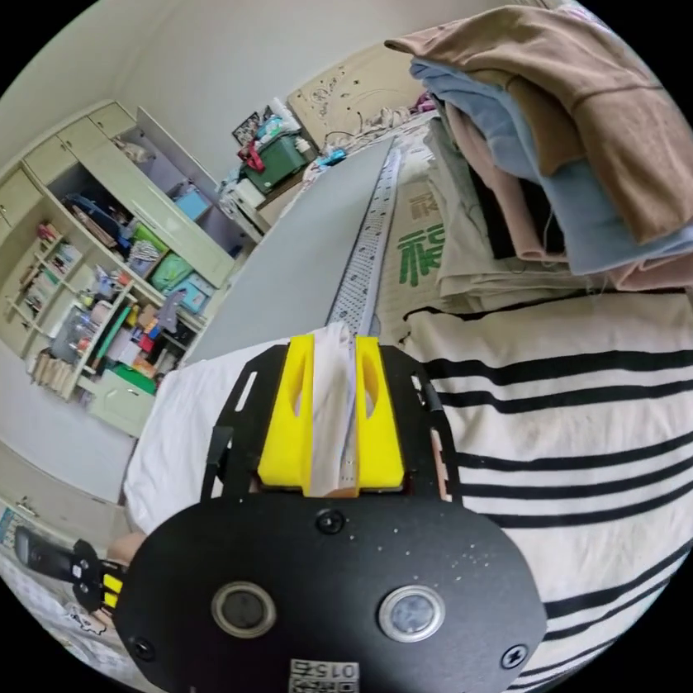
Tell me which of the spot at pixel (463, 316) and the spot at pixel (164, 257) sits nearer to the lens. Answer: The spot at pixel (463, 316).
distance from camera to the spot at pixel (259, 334) (m)? Answer: Around 0.429 metres.
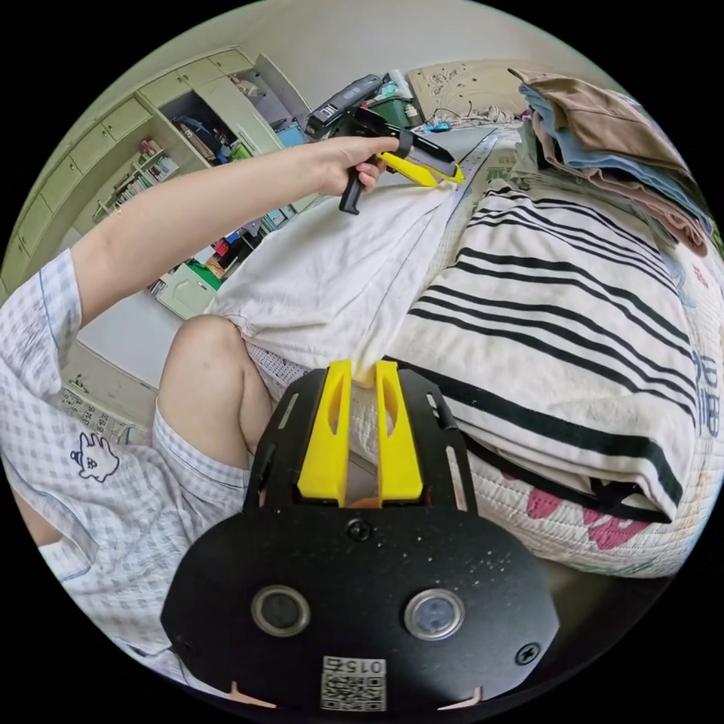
Tell me which of the spot at pixel (481, 305) and the spot at pixel (459, 266) sits nearer to the lens. Answer: The spot at pixel (481, 305).
distance from camera to the spot at pixel (543, 313) (m)? Answer: Around 0.149 metres.
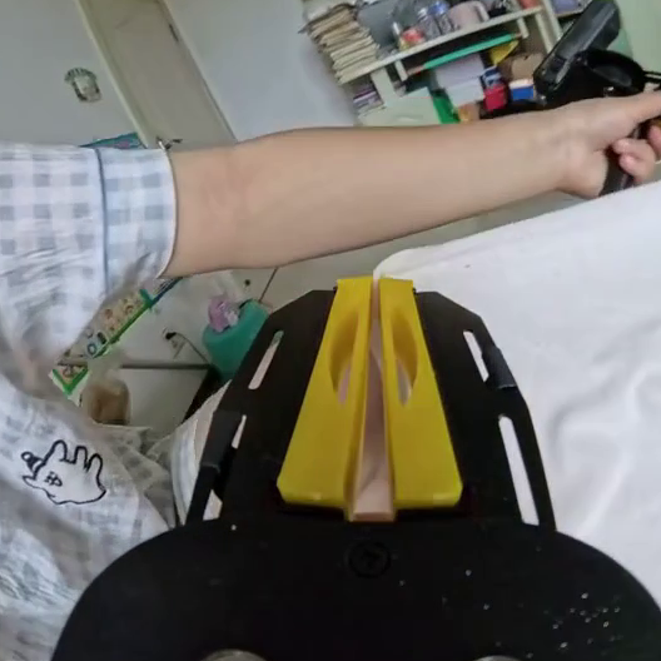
distance from camera to the spot at pixel (164, 122) (m)? Answer: Around 1.990 metres.
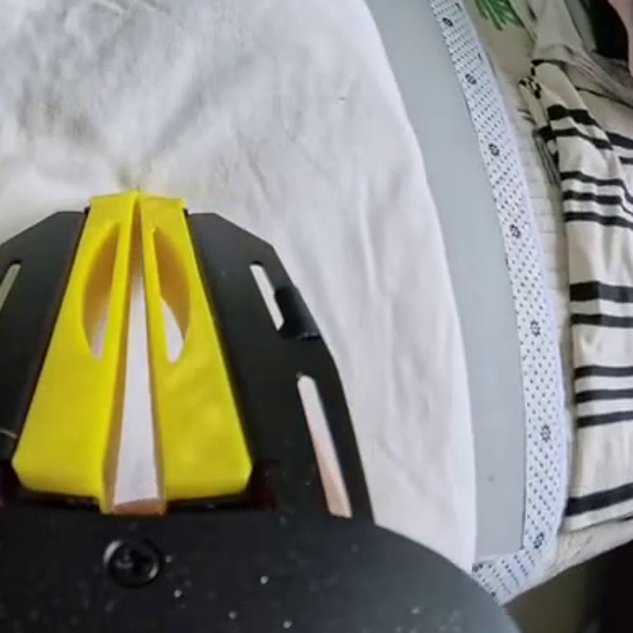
distance from camera to the spot at pixel (357, 241) (m)? Answer: Around 0.240 metres.
